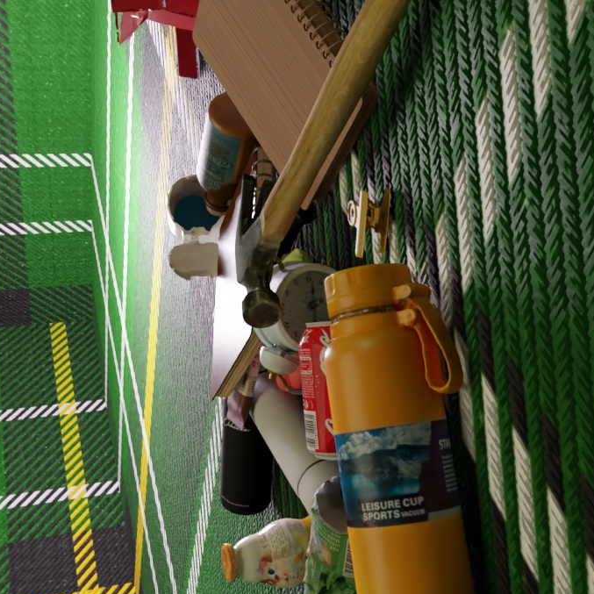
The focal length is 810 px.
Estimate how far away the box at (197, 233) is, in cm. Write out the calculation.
Edges: (193, 174), (195, 277)
Physical span across the view ≈ 12.8 cm
Span in pixels = √((195 - 193)² + (277 - 174)²) = 103 px
Distance = focal length × physical span / span in pixels = 810 × 12.8 / 103 = 100.7 cm
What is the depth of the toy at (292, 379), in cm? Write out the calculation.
Edges: (297, 249), (290, 392)
Physical span across the view ≈ 13.6 cm
Span in pixels = √((297 - 290)² + (392 - 249)²) = 143 px
Distance = focal length × physical span / span in pixels = 810 × 13.6 / 143 = 77.0 cm
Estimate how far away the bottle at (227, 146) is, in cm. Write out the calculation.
Edges: (232, 102), (211, 214)
Physical span across the view ≈ 12.8 cm
Span in pixels = √((232 - 211)² + (214 - 102)²) = 114 px
Distance = focal length × physical span / span in pixels = 810 × 12.8 / 114 = 90.9 cm
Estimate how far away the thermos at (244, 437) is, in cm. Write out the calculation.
Edges: (256, 355), (256, 513)
Physical span across the view ≈ 18.1 cm
Span in pixels = 513 - 355 = 158 px
Distance = focal length × physical span / span in pixels = 810 × 18.1 / 158 = 92.8 cm
